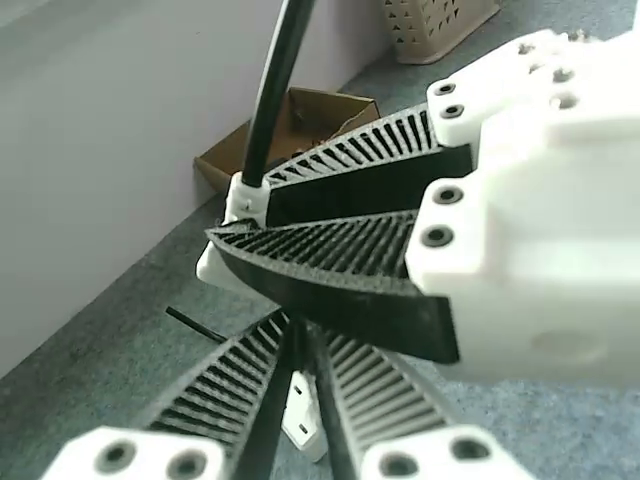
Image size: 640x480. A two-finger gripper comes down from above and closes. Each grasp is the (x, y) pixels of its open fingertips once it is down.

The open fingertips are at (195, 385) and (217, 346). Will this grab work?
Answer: No

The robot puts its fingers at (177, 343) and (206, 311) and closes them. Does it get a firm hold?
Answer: Yes

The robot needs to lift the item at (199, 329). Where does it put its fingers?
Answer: [[184, 342], [205, 314]]

